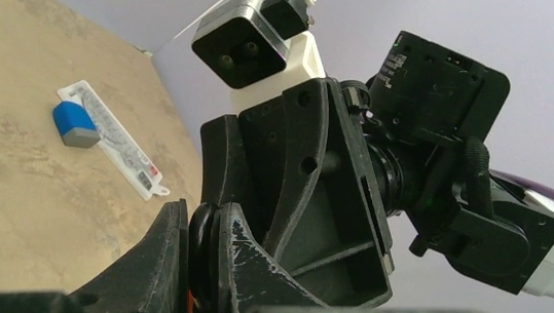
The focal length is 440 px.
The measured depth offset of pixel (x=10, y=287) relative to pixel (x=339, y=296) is 0.12 m.
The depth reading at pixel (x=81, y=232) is 0.41 m.
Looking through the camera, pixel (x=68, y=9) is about 0.67 m away.
